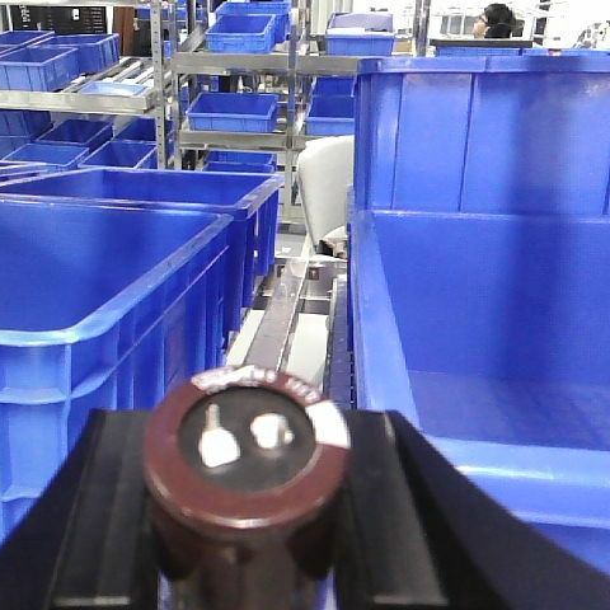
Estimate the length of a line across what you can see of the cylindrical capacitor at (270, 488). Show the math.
True size ≈ 2.5 cm
Opposite edges: (149, 488), (339, 488)
Size in pixels = 339 - 149 = 190 px
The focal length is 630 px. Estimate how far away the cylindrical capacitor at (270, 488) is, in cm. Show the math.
Distance from the camera = focal length * true size / size in pixels = 630 * 2.5 / 190 = 8.3 cm
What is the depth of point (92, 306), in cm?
68.9
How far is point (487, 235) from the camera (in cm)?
59.8
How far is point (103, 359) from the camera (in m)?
0.302
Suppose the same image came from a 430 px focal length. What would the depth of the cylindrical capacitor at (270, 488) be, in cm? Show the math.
Distance from the camera = focal length * true size / size in pixels = 430 * 2.5 / 190 = 5.7 cm
